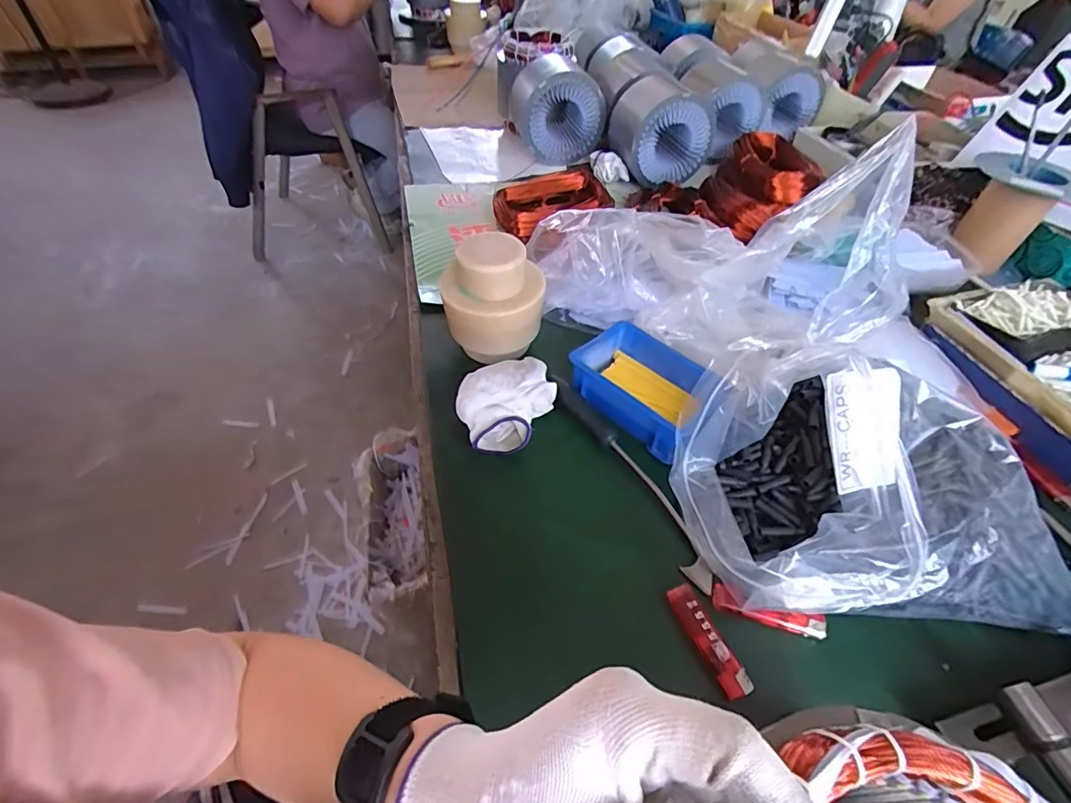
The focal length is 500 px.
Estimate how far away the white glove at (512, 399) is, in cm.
50.5
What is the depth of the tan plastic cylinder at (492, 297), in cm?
55.5
